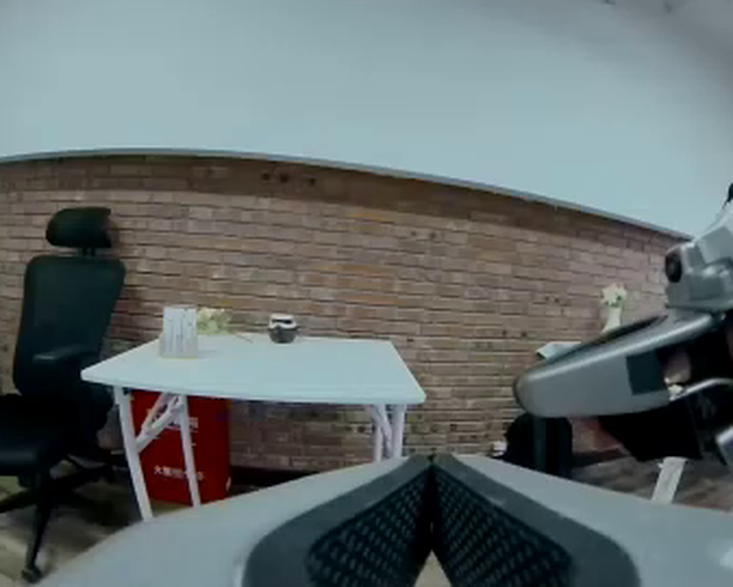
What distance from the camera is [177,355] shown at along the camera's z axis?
858mm

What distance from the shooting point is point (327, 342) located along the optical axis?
3.911ft

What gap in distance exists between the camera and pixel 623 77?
123.1cm

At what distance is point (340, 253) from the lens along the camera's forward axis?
4.475 feet

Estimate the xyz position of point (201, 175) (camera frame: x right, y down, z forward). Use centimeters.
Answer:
(-70.7, -49.0, 132.2)

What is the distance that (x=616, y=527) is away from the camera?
4.8 cm

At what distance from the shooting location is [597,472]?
4.509 feet

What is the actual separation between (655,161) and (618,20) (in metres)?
0.897

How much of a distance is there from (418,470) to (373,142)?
1288 mm

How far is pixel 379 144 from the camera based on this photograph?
1215 mm

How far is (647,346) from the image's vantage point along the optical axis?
107mm

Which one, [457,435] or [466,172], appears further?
[457,435]

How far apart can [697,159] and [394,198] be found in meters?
1.891

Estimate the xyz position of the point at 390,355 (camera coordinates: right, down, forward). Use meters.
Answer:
(0.074, 0.203, 1.061)

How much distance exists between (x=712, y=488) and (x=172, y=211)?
9.624 feet

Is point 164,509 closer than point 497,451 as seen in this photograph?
Yes

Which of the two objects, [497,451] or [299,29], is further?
[497,451]

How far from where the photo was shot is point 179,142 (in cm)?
117.9

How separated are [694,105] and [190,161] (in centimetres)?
284.8

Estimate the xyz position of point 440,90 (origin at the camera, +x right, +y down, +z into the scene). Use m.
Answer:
(0.276, -0.849, 1.210)

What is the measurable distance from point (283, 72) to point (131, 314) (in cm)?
117.6
